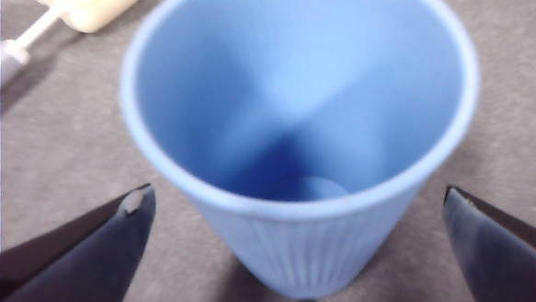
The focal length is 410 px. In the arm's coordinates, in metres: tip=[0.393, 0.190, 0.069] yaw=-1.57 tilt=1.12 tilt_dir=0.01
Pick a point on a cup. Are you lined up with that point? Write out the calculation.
Cup: pixel (299, 88)
Where the gripper would land if lowered vertically: (299, 266)
Error right in the image ≈ -0.001 m
Error up in the image ≈ 0.034 m
Image right, in the arm's axes = (cos(yaw), sin(yaw)) = (cos(-1.57), sin(-1.57)) = (0.001, -1.000)
Image up, in the arm's axes = (-sin(yaw), cos(yaw)) = (1.000, 0.001)
Move = error right × image right + error up × image up = -0.001 × (0.001, -1.000) + 0.034 × (1.000, 0.001) = (0.034, 0.001) m
New position = tip + move = (0.393, 0.190) + (0.034, 0.001) = (0.427, 0.191) m
Distance to move = √(0.034² + 0.001²) = 0.034 m
Lined up (within 0.02 m)? 0.034 ≥ 0.02, so no
